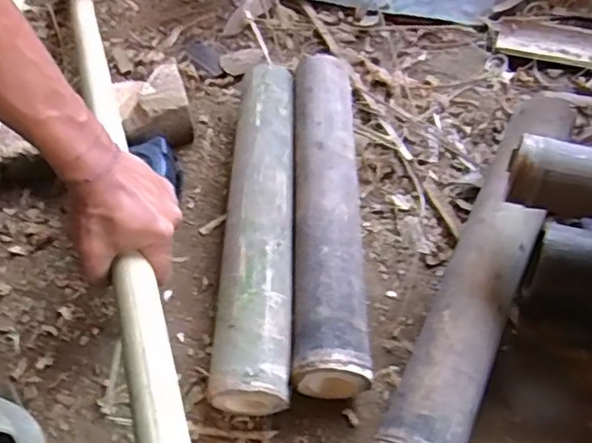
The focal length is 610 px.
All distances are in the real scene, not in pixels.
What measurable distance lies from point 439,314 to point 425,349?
0.030 meters

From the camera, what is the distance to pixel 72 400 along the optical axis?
484 mm

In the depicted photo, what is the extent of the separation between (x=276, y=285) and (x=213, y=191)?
0.529 ft

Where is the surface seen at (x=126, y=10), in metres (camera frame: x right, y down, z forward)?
(-0.215, -0.267, 0.777)

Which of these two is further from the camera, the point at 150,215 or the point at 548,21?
the point at 548,21

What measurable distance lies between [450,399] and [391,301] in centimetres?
12.4

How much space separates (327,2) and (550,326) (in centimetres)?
46.3

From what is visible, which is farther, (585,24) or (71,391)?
(585,24)

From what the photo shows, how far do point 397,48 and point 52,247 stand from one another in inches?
17.04

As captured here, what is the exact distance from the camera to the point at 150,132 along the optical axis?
0.616m

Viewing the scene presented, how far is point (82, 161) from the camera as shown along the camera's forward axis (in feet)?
1.479

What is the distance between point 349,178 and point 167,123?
0.200 metres

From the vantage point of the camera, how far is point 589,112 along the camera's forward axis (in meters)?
0.620

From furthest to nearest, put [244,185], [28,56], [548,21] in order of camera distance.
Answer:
[548,21] > [244,185] > [28,56]

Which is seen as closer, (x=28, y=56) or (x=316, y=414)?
(x=28, y=56)

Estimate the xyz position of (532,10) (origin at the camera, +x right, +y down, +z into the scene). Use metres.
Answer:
(0.269, -0.239, 0.696)

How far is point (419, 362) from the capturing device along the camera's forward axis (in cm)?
44.3

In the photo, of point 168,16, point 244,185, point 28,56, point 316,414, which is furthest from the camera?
point 168,16

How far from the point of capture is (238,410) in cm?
45.5

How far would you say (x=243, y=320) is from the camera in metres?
0.458

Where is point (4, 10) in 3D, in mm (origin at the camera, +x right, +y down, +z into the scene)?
(-185, -134, 389)

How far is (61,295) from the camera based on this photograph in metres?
0.552

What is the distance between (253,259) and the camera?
48.6cm
